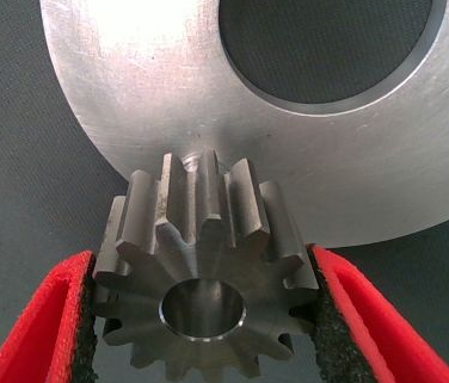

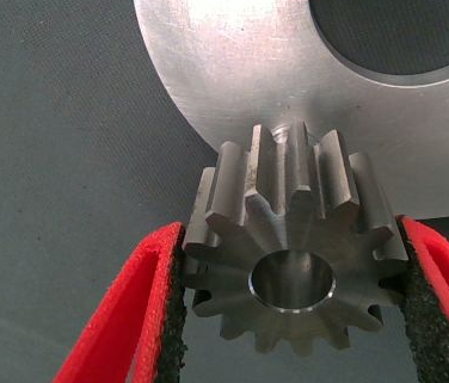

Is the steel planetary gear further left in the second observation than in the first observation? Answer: no
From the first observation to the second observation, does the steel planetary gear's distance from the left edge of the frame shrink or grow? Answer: grow
